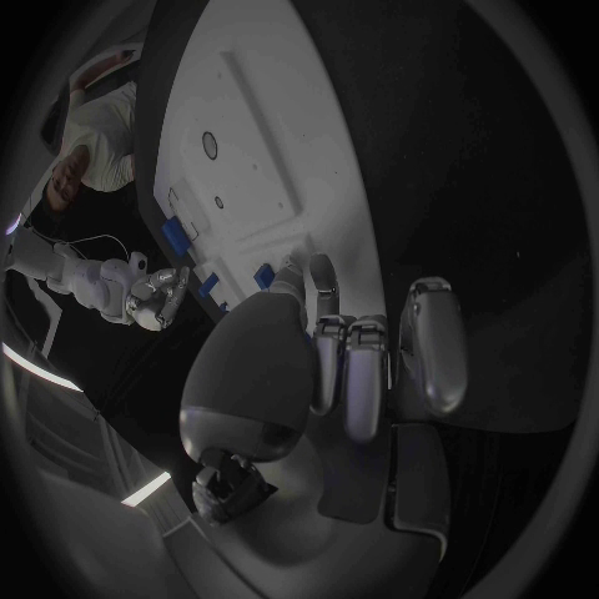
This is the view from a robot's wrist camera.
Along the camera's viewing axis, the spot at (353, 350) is 0.068m out.
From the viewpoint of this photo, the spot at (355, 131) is 0.077m away.
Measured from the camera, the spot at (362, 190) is 0.092m away.
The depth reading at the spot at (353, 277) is 0.138m.
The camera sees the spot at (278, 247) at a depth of 0.152m.
